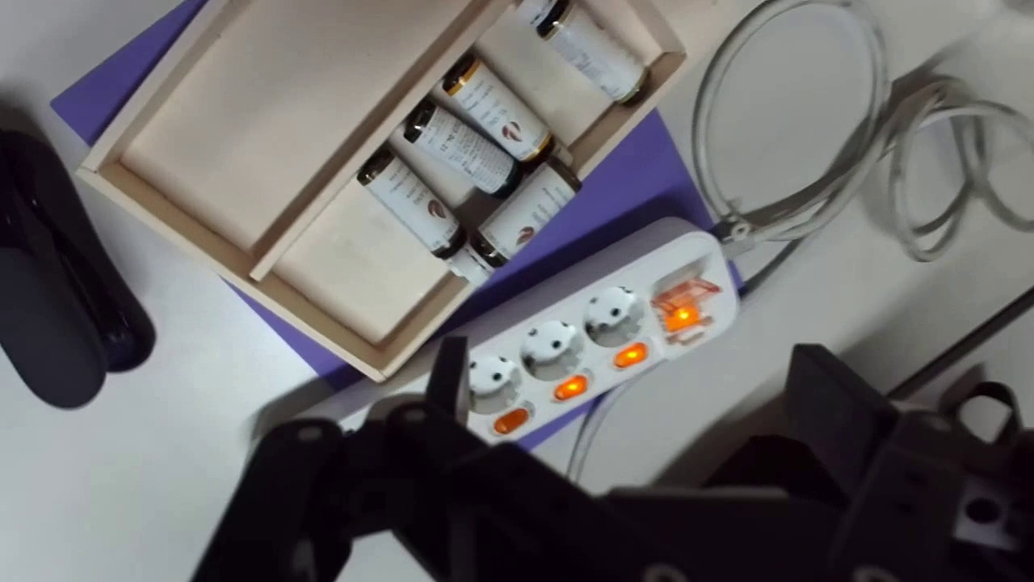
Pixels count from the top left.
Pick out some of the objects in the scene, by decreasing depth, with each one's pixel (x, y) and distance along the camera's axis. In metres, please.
1. white cable: [594, 420]; 0.416 m
2. white cable: [897, 111]; 0.376 m
3. purple sheet: [645, 179]; 0.363 m
4. white power strip: [660, 293]; 0.349 m
5. small bottle: [552, 186]; 0.306 m
6. small bottle: [501, 113]; 0.306 m
7. small bottle: [385, 175]; 0.305 m
8. wooden box: [245, 147]; 0.304 m
9. small bottle: [430, 127]; 0.300 m
10. small bottle: [565, 26]; 0.297 m
11. black stapler: [69, 318]; 0.270 m

